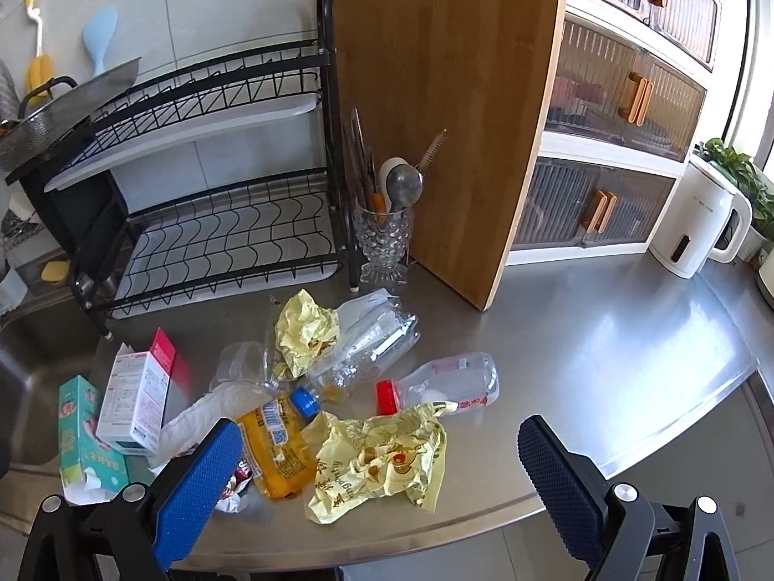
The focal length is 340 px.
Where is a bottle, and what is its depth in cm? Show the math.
Location: (466, 379)
Opposite edges: (377, 400), (496, 375)
Size in pixels = sqrt((496 - 377)^2 + (400 - 375)^2) = 122 px
Physical size: about 12.1 cm
Distance from the camera = focal length * physical size / size in pixels = 340 * 12.1 / 122 = 33.7 cm
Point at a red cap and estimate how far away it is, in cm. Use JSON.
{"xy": [385, 394], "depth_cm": 33.4}
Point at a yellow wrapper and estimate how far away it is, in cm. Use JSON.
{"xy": [376, 456], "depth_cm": 28.2}
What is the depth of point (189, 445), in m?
0.328
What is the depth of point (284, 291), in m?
0.476
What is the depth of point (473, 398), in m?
0.320
